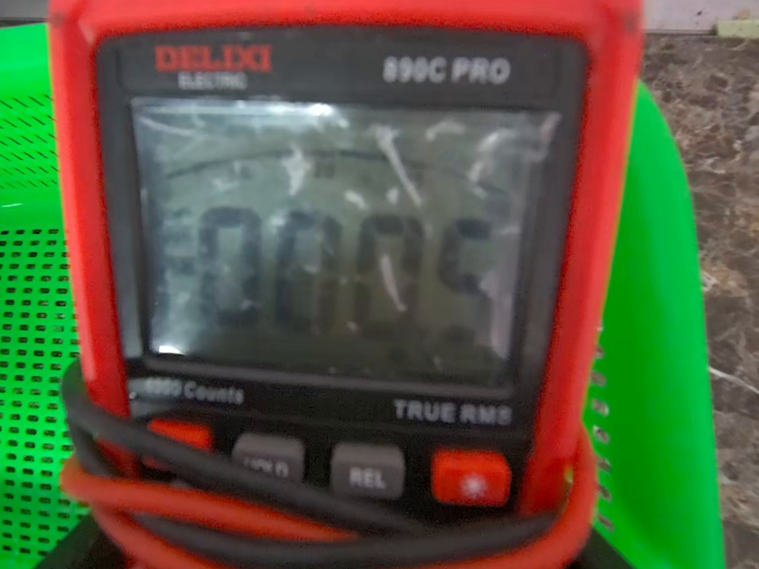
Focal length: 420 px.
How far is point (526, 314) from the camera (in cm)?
6.2
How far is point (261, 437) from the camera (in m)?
0.07
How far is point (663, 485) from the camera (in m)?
0.11
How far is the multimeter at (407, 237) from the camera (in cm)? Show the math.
Real size ≈ 7.9 cm
Endpoints: (68, 241), (614, 236)
Size in pixels = √((614 − 68)² + (241 − 236)²) = 546 px
Distance = focal length × real size / size in pixels = 420 × 7.9 / 546 = 6.1 cm
